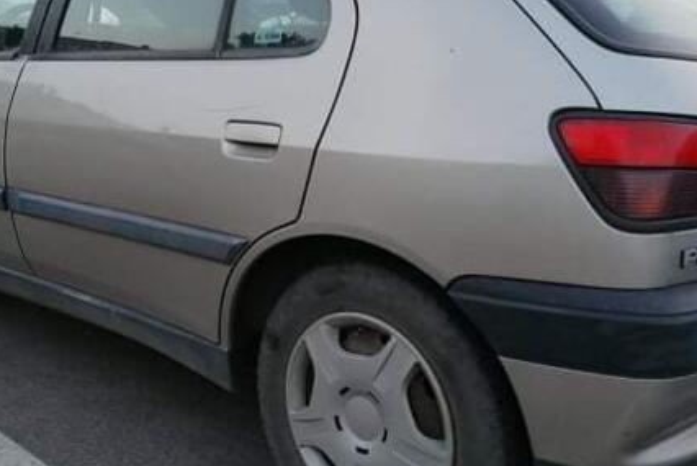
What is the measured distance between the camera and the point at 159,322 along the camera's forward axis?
2658 millimetres

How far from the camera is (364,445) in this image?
2226 mm

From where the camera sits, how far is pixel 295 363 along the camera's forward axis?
229 centimetres

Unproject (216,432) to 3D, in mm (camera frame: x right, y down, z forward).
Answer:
(-395, 596, 2942)

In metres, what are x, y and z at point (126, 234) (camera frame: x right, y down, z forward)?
(-0.60, 0.00, 2.62)

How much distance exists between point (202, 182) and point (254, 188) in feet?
0.60

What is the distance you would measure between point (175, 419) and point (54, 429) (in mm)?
360

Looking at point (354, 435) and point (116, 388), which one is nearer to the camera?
point (354, 435)

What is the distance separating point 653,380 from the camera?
1.80 metres

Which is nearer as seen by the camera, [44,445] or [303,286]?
[303,286]

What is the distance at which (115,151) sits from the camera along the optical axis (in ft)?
8.51

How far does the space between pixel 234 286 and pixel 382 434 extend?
0.51 m

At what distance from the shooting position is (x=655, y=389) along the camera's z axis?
1.81 meters

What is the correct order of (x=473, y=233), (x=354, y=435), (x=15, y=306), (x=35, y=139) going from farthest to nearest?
(x=15, y=306) → (x=35, y=139) → (x=354, y=435) → (x=473, y=233)

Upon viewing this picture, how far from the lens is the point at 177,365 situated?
3.43 metres

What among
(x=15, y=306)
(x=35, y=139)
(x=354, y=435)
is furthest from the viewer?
(x=15, y=306)

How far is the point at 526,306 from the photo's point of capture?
185 centimetres

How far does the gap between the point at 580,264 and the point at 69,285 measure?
1.70m

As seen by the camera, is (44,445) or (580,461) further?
(44,445)

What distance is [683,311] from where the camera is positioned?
70.2 inches

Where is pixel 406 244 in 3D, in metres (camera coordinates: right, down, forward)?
(0.12, 0.02, 1.97)

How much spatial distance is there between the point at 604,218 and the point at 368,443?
0.78 meters

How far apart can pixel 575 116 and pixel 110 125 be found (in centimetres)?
132
